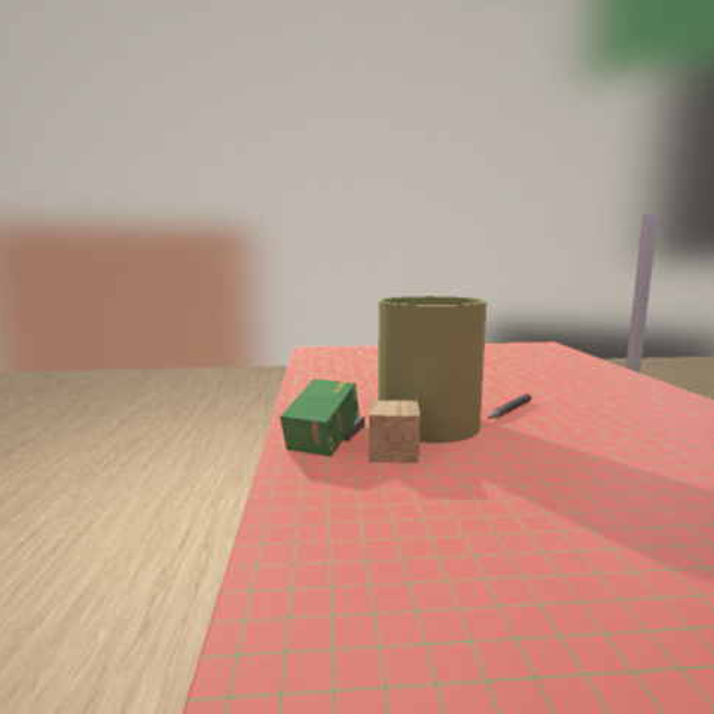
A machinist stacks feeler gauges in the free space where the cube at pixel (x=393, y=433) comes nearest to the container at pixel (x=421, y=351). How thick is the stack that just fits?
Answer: 0.7 cm.
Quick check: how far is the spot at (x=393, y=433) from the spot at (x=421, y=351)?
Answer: 9.0 cm.
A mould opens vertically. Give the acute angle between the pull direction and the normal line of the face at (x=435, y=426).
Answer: 90 degrees.
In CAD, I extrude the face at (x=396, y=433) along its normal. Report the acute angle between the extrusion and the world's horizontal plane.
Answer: 0 degrees.
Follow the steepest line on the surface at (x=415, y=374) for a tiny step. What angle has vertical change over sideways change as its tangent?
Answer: 90 degrees.
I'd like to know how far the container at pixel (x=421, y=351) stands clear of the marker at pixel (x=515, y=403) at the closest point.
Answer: 1.0 cm.
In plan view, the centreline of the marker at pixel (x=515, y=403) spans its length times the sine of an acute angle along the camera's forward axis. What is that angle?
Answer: 48 degrees.
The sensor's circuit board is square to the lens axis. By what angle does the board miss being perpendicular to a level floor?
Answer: 12 degrees.
